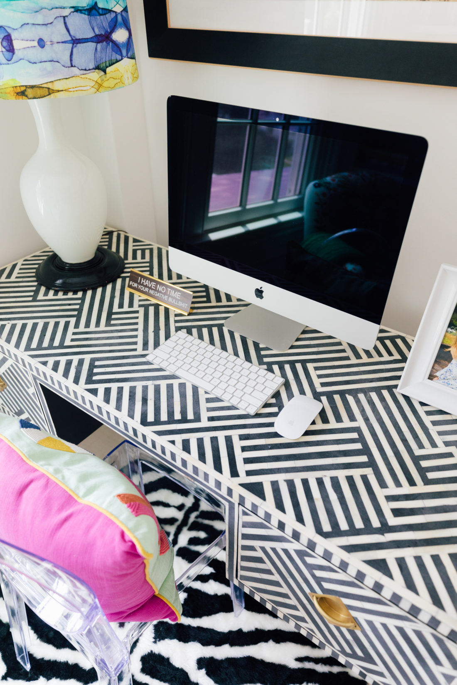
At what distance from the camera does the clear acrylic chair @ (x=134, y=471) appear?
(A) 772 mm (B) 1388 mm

(B) 1388 mm

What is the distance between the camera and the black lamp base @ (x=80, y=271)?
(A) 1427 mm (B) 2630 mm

(A) 1427 mm

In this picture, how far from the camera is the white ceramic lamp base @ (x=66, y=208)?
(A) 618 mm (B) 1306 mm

(B) 1306 mm

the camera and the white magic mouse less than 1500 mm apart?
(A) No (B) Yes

(B) Yes

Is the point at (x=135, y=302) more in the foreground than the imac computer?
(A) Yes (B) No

(B) No

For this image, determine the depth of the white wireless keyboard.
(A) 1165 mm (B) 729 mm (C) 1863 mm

(A) 1165 mm

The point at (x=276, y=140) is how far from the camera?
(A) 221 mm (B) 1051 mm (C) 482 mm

(B) 1051 mm

